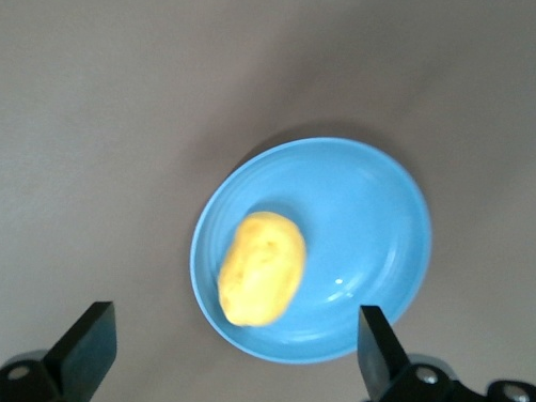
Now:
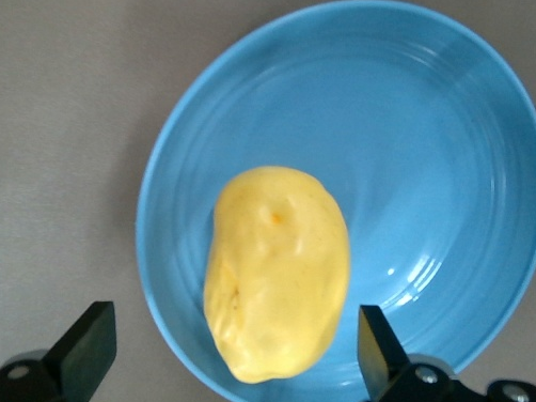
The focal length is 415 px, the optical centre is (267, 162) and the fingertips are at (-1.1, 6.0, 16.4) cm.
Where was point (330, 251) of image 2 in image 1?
[293, 266]
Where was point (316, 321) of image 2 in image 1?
[277, 299]
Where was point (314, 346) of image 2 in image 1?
[273, 313]
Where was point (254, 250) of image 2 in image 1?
[255, 256]
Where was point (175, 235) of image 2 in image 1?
[212, 232]
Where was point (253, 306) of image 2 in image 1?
[248, 284]
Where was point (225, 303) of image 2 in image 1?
[234, 279]
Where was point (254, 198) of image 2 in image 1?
[260, 230]
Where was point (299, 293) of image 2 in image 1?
[273, 283]
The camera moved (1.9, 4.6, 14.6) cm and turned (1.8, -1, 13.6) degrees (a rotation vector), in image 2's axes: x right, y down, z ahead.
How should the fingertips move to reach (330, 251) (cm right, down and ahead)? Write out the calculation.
Match in image 1: (293, 266)
Lens distortion: small
Corrected for the turn = (293, 266) rotated by (-1.8, 1, -13.6) degrees = (326, 270)
Shift in y = 270 - 251 = 19 px
Pixels from centre = 270 - 162 = 108 px
Depth = (focal length * move down - pixels from centre * move ahead) / shift = (415 * 4.6 - 108 * 14.6) / 19 = (1909 - 1576.8) / 19 = 332.2 / 19 = 17.5 cm
Right of the camera = (x - centre x) * depth / focal length = (330 - 267) * 17.5 / 415 = 2.7 cm
Down from the camera = (y - centre y) * depth / focal length = (251 - 162) * 17.5 / 415 = 3.8 cm
Offset = (right, down, depth) - fingertips = (2.7, 3.8, 17.5) - (-1.1, 6.0, 16.4) = (3.8, -2.2, 1.1) cm
Would closing now pinch that exact spot? no
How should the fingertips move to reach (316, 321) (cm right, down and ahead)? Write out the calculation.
Match in image 1: (277, 299)
Lens distortion: small, but there's too little parallax to triangulate reliably
Estimated depth ~ 16.5 cm
Right of the camera = (x - centre x) * depth / focal length = (316 - 267) * 16.5 / 415 = 1.9 cm
Down from the camera = (y - centre y) * depth / focal length = (321 - 162) * 16.5 / 415 = 6.3 cm
Offset = (right, down, depth) - fingertips = (1.9, 6.3, 16.5) - (-1.1, 6.0, 16.4) = (3.0, 0.3, 0.1) cm
Would closing now pinch that exact spot? maybe
